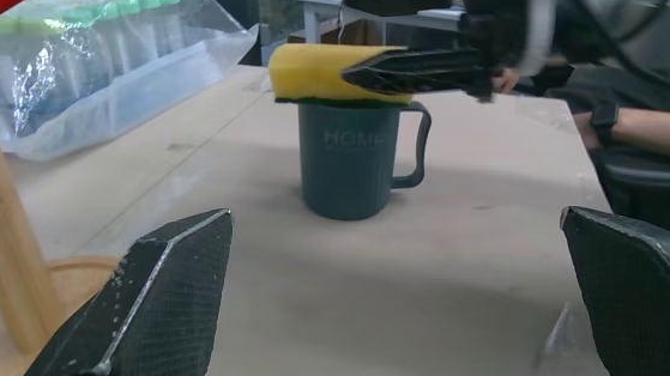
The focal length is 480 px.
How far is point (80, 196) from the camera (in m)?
0.39
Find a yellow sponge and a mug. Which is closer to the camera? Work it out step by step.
Yellow sponge: pixel (319, 72), depth ≈ 29.9 cm
Mug: pixel (345, 163), depth ≈ 33.9 cm
Depths: 29.9 < 33.9
Closer: yellow sponge
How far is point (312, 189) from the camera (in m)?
0.36
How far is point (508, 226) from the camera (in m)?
0.36
